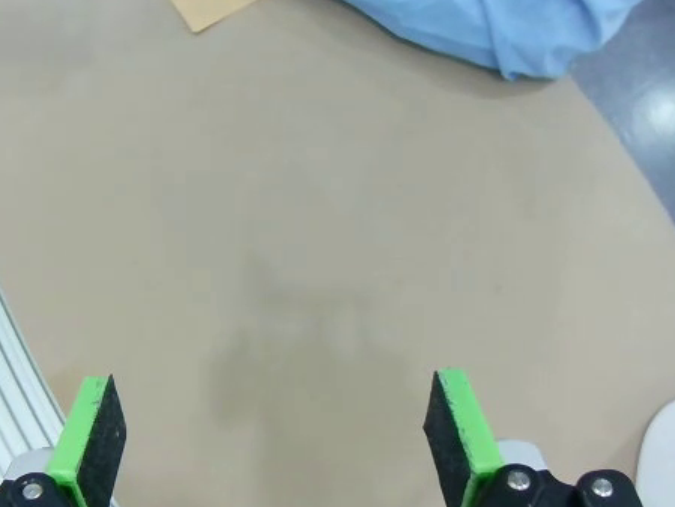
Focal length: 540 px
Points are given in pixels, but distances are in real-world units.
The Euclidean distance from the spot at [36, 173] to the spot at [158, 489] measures 322 mm.
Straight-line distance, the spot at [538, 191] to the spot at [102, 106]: 430 mm.
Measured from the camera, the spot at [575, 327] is 472 mm away.
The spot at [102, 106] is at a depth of 490 mm.
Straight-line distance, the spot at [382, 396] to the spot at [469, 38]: 327 mm.
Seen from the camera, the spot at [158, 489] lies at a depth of 431 mm.
